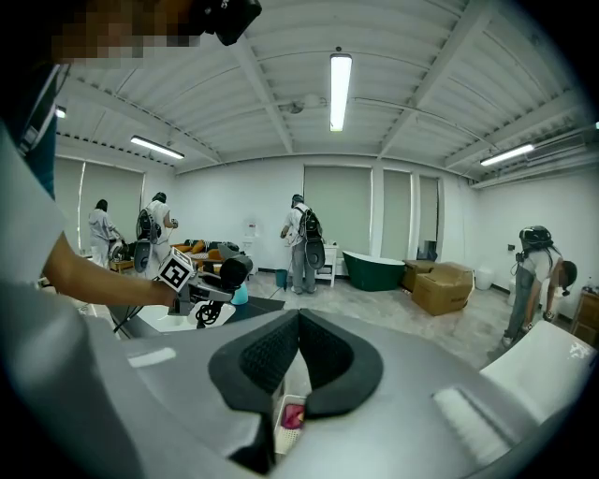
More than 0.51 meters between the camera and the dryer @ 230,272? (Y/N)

N

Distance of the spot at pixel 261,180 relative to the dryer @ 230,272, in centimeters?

It's about 340.2 centimeters.

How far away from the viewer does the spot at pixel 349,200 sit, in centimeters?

314.0 centimeters or so.

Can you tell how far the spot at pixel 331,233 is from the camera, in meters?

Close to 3.266 meters.

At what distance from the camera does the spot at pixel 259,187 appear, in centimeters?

Looks like 331.3 centimeters.

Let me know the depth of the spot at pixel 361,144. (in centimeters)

It's 259.1 centimeters away.

